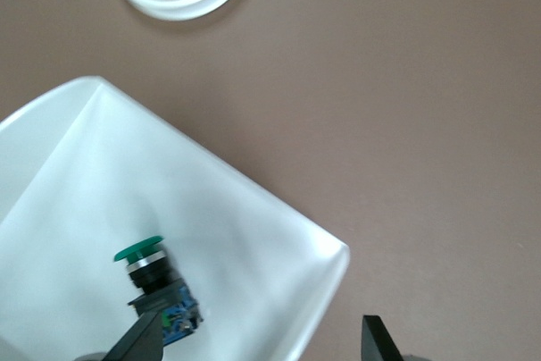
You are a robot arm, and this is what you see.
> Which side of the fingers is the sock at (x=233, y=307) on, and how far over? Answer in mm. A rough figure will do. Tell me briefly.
I can't see the sock here.
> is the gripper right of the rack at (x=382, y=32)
The camera can't see the rack from here.
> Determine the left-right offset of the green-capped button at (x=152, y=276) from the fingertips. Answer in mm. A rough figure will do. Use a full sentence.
The left/right displacement of the green-capped button at (x=152, y=276) relative to the tool tip is 89 millimeters to the left.
